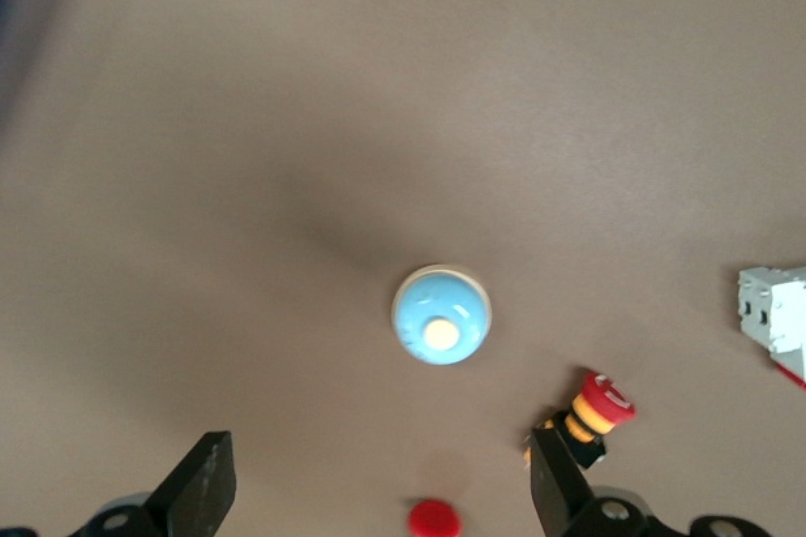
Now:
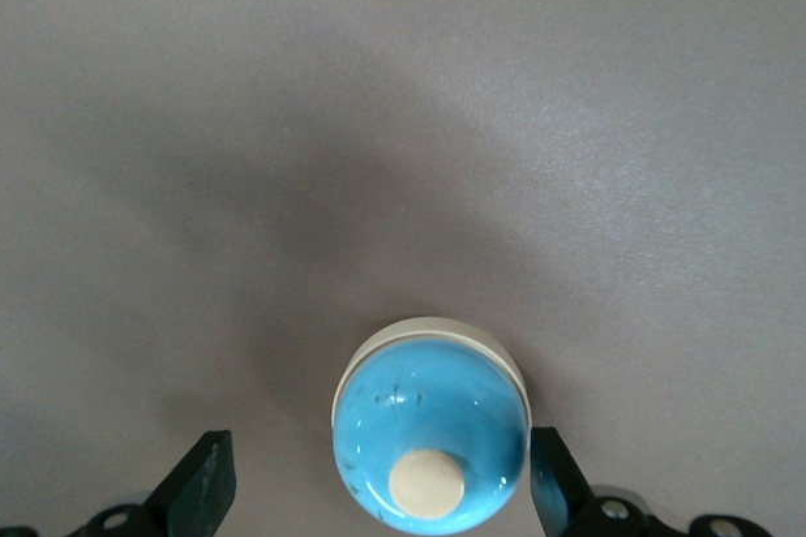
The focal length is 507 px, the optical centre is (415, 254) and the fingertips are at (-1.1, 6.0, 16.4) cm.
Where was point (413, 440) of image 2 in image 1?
[434, 316]
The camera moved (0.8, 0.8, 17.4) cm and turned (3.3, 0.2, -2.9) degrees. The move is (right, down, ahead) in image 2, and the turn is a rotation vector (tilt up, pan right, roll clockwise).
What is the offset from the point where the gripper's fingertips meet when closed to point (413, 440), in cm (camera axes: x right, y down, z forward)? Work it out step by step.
Match in image 1: (434, 316)
Lens distortion: small
With the camera's turn undone = (434, 316) rotated by (-3.3, -0.2, 2.9) degrees = (428, 347)
Shift in y = 347 - 440 = -93 px
Pixels from centre = 347 - 254 = 93 px
Depth = (focal length * move down - pixels from centre * move ahead) / shift = (507 * 0.8 - 93 * 17.4) / (-93) = (405.6 - 1618.2) / (-93) = -1212.6 / (-93) = 13.0 cm
Right of the camera = (x - centre x) * depth / focal length = (413 - 415) * 13.0 / 507 = -0.1 cm
Down from the camera = (y - centre y) * depth / focal length = (440 - 254) * 13.0 / 507 = 4.8 cm
From the fingertips = (right, down, depth) - fingertips = (-0.1, 4.8, 13.0) - (-1.1, 6.0, 16.4) = (1.0, -1.2, -3.4) cm
Between the fingers? maybe
